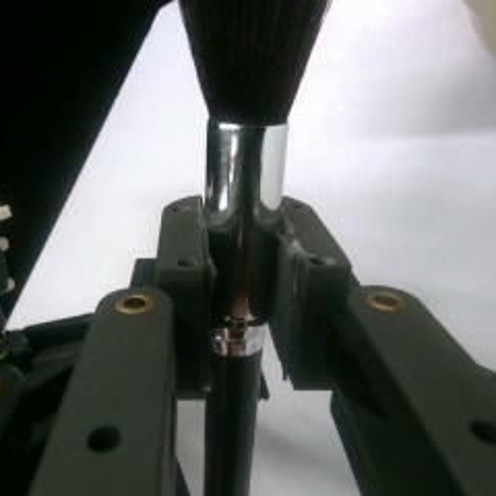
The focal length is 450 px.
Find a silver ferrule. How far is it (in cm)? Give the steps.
Location: (242, 147)
Edges: (240, 332), (247, 128)
Size in pixels = √((247 − 240)² + (332 − 128)²) = 204 px
Physical size ≈ 4.2 cm
Depth = focal length × physical size ÷ size in pixels = 450 × 4.2 ÷ 204 = 9.3 cm
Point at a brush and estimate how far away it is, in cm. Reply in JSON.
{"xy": [253, 36], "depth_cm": 7.4}
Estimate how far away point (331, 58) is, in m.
0.282
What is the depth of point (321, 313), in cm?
7.8
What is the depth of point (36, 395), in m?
0.066
